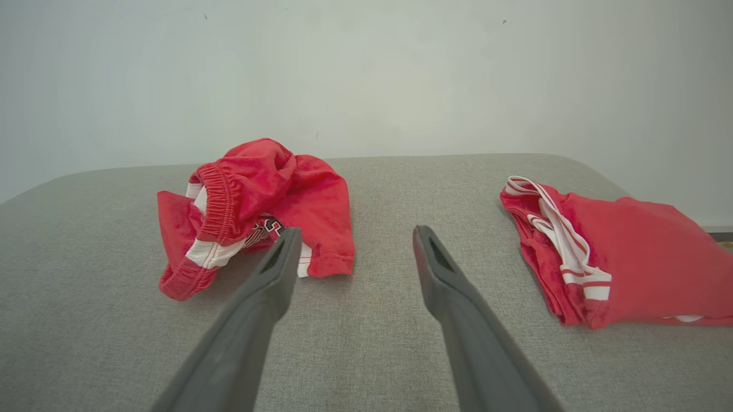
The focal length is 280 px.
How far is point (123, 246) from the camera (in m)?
0.301
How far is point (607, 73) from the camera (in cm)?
52.1
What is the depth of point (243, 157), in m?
0.223
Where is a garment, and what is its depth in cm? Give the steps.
Location: (257, 194)
Edge pixels: (161, 229), (349, 199)
Span in pixels = √((349 - 161)² + (229 - 199)²) = 190 px
Real span ≈ 15.7 cm
Distance from the camera = focal length × real span / span in pixels = 280 × 15.7 / 190 = 23.1 cm
